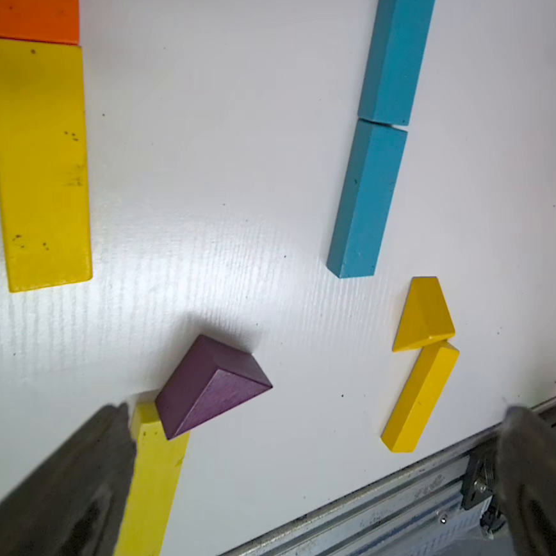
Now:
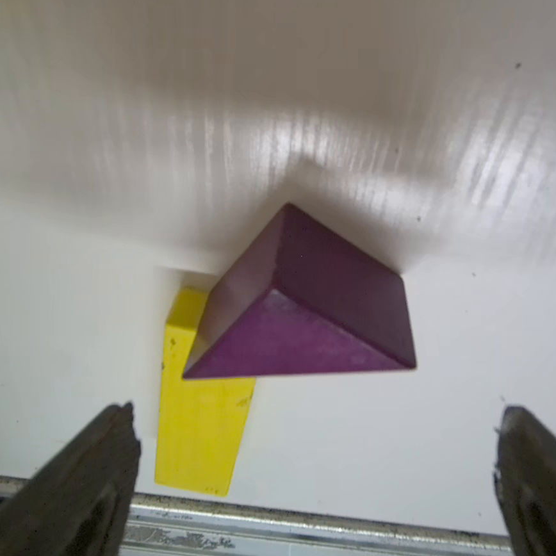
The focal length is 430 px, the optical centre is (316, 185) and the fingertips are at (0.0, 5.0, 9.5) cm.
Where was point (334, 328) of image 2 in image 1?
[241, 379]
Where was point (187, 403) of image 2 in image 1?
[146, 479]
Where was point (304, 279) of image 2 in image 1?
[223, 363]
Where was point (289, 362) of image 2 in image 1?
[222, 406]
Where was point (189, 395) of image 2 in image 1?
[150, 468]
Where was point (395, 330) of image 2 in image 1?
[261, 374]
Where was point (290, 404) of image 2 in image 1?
[205, 455]
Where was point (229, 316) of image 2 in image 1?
[190, 394]
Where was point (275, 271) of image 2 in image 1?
[212, 362]
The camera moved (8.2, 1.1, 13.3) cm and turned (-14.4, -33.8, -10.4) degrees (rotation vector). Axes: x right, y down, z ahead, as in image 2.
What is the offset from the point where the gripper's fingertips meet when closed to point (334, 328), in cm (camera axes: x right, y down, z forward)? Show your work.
In image 1: (241, 379)
Lens distortion: small
Without the rotation = (241, 379) rotated by (14.4, 33.8, 10.4) degrees = (477, 272)
Shift in x = 477 - 334 = 143 px
Pixels from centre = 477 - 316 = 161 px
Depth = (focal length * move right - pixels from centre * move ahead) / shift = (430 * 8.2 - 161 * 13.3) / 143 = (3526 - 2141.3) / 143 = 1384.7 / 143 = 9.7 cm
Right of the camera ~ 0.4 cm
Down from the camera ~ 3.0 cm
Offset = (right, down, depth) - fingertips = (0.4, 3.0, 9.7) - (0.0, 5.0, 9.5) = (0.4, -2.0, 0.2) cm
If I closed now, would that point be between the fingertips? maybe
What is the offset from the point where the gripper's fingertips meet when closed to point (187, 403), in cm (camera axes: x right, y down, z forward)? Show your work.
In image 1: (146, 479)
Lens distortion: small
Without the rotation = (146, 479) rotated by (14.4, 33.8, 10.4) degrees = (380, 319)
Shift in x = 380 - 187 = 193 px
Pixels from centre = 380 - 316 = 64 px
Depth = (focal length * move right - pixels from centre * move ahead) / shift = (430 * 8.2 - 64 * 13.3) / 193 = (3526 - 851.2) / 193 = 2674.8 / 193 = 13.9 cm
Right of the camera ~ -4.2 cm
Down from the camera ~ 6.6 cm
Offset = (right, down, depth) - fingertips = (-4.2, 6.6, 13.9) - (0.0, 5.0, 9.5) = (-4.2, 1.6, 4.4) cm
If I closed now, would that point be between the fingertips? no
